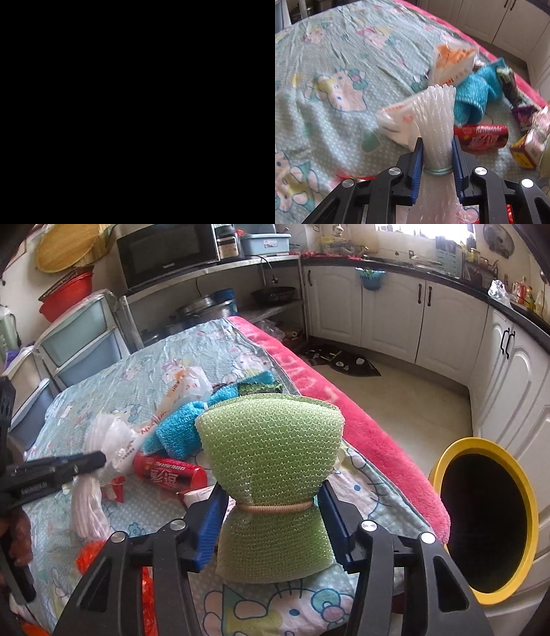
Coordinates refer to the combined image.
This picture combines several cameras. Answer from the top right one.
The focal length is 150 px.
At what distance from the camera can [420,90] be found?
9.37 inches

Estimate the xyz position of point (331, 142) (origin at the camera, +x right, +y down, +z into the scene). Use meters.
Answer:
(-0.104, 0.039, 0.173)

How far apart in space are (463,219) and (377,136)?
0.473 ft

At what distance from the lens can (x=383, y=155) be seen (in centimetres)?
17.3

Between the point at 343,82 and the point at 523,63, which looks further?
the point at 523,63

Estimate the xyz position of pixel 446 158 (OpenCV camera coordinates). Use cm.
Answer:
(2.4, 3.4, 10.6)

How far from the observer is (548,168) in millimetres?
138

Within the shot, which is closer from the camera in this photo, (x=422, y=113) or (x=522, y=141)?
(x=422, y=113)

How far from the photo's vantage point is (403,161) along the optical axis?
3.71 inches

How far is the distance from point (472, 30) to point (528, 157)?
59.02 inches

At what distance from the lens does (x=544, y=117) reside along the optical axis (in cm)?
17.8

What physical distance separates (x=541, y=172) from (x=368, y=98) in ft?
0.906

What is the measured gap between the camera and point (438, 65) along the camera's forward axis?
20.7 cm

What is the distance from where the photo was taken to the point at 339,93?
0.218m

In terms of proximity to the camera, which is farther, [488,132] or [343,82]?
[343,82]

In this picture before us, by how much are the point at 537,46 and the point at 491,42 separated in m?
0.490

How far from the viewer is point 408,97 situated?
22.8cm
